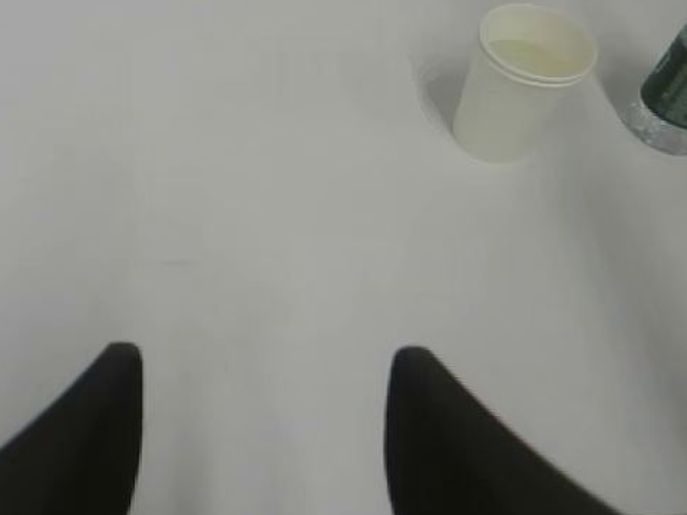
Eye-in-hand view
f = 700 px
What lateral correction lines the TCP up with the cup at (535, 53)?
right: 0.173 meters
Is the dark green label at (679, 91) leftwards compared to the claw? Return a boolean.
false
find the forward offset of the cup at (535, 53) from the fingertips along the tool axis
approximately 0.357 meters
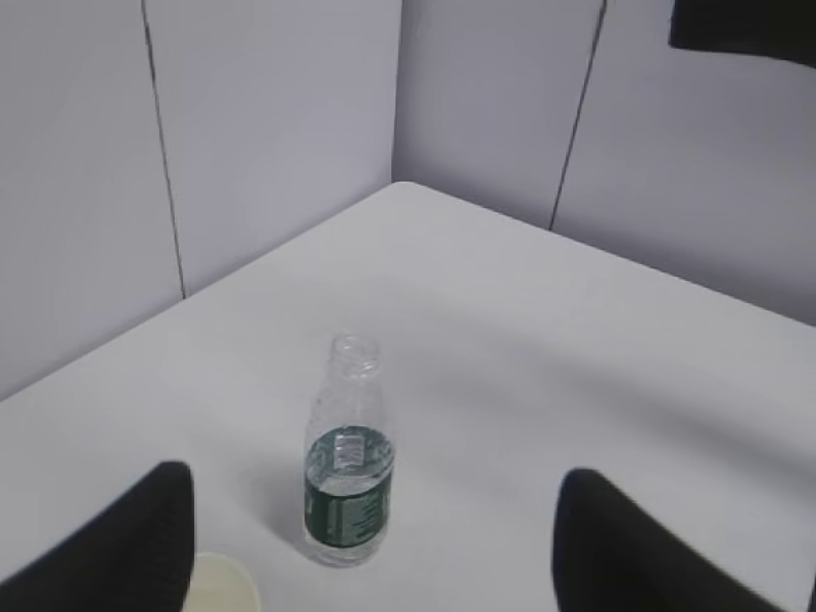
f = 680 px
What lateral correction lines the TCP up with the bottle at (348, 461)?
left: 0.017 meters
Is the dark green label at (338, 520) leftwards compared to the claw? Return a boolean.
true
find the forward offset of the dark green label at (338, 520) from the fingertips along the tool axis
approximately 0.265 meters
